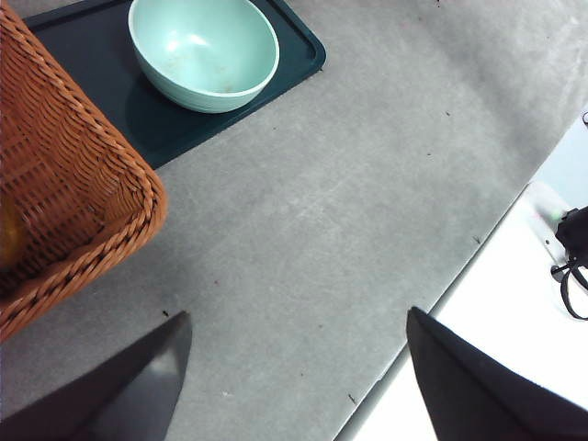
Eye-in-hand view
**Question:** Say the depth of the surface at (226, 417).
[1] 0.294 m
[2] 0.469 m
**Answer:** 1

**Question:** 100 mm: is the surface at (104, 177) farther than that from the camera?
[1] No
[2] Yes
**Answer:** 2

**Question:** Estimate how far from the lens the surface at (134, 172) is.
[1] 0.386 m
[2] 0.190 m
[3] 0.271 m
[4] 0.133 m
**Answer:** 3

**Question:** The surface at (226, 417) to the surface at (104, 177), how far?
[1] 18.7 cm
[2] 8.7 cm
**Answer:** 1

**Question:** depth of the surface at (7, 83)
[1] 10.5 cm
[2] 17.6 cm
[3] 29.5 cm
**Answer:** 3

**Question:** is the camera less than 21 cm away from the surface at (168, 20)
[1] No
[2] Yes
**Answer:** 1

